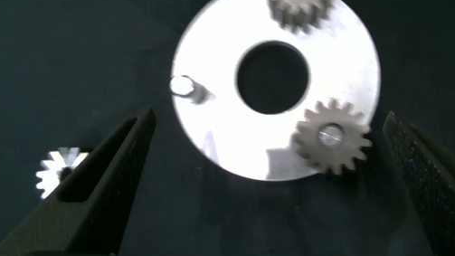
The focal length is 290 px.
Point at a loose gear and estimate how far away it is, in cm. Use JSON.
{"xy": [57, 172], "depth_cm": 19.5}
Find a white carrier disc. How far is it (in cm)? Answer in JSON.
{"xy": [219, 46], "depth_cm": 20.3}
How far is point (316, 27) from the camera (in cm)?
19.5
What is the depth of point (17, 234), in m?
0.065
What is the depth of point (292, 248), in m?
0.196
